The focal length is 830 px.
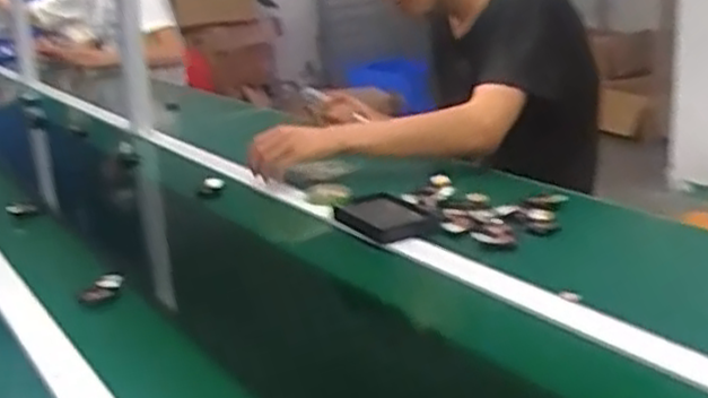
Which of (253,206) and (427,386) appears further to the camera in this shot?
(427,386)

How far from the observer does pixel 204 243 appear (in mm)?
1474

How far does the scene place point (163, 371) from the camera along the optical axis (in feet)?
2.51

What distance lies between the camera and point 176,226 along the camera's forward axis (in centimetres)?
147.4

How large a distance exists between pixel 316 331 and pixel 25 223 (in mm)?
569

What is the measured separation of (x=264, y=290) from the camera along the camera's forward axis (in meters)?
1.50

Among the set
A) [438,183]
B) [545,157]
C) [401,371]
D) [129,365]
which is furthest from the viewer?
[401,371]

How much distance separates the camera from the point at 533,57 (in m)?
1.36

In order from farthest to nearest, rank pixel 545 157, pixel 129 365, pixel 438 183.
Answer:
pixel 545 157 > pixel 438 183 > pixel 129 365

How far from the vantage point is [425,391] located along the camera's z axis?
164.0cm

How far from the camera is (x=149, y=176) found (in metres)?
1.57

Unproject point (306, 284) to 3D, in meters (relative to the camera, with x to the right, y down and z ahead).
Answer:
(-0.084, 0.149, 1.455)

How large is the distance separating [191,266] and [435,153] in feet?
1.67

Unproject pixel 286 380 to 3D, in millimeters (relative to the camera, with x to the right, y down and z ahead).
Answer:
(-134, 356, 1639)

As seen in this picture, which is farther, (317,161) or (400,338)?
(400,338)

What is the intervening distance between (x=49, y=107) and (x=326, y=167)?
1679 millimetres

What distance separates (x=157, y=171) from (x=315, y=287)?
0.40m

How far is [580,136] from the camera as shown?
56.84 inches

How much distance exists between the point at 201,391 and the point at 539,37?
86.9 centimetres

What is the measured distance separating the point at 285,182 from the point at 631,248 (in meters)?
0.56

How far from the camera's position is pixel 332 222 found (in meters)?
1.19

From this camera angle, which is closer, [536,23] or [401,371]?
[536,23]

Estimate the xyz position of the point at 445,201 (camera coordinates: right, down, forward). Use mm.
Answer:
(128, 4, 1180)
